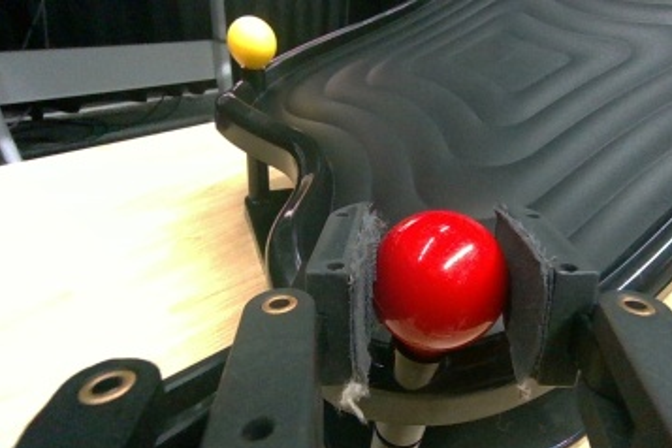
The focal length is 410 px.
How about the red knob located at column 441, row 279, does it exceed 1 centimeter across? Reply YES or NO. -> YES
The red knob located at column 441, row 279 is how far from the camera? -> 8 centimeters from the camera.
